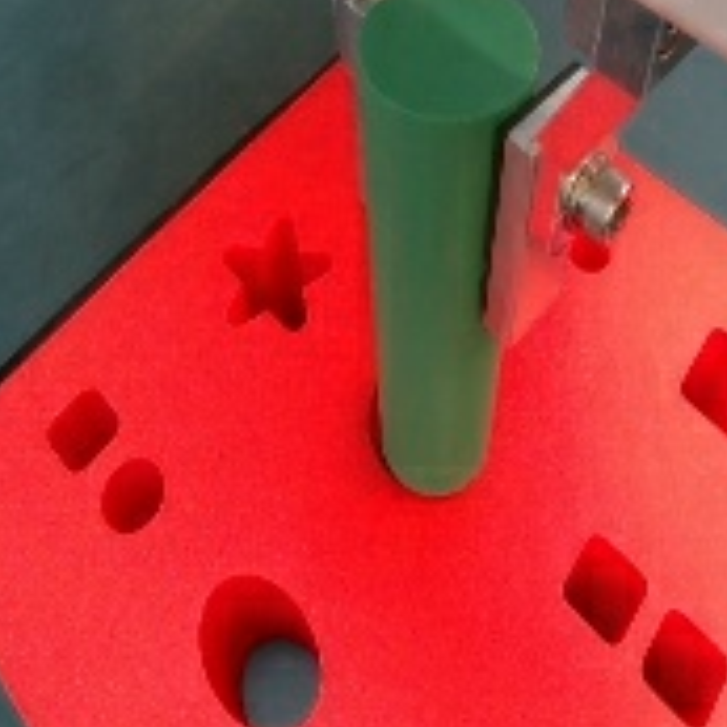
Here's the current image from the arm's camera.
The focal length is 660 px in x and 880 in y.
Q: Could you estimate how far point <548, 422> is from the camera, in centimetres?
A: 19.6 cm.
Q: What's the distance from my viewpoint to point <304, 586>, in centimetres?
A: 18.2 cm.
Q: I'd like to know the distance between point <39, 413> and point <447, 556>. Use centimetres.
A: 12.9 cm.
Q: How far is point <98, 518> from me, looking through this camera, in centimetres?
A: 19.4 cm.
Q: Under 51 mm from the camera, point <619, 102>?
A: No.
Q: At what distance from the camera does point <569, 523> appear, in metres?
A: 0.183 m.
